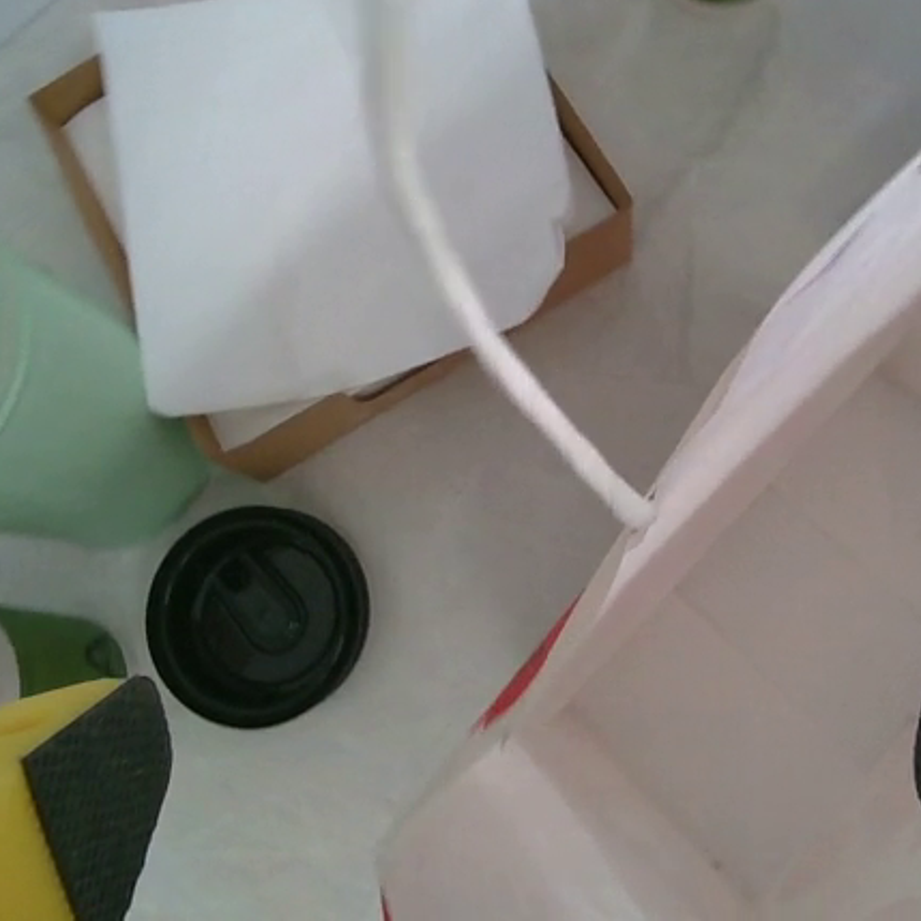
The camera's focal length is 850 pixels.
In the image, is the napkin box at pixel column 323, row 168 down or up with respect to the loose black lid? up
Which way do we move the loose black lid to line it up with the gripper, right or left in the photo? right
To line up sideways with the napkin box at pixel column 323, row 168, should the gripper move to the left or to the right? left
With a forward move of 600 mm, do the fingertips end up beyond where they'd be level with the napkin box at pixel column 323, row 168? yes
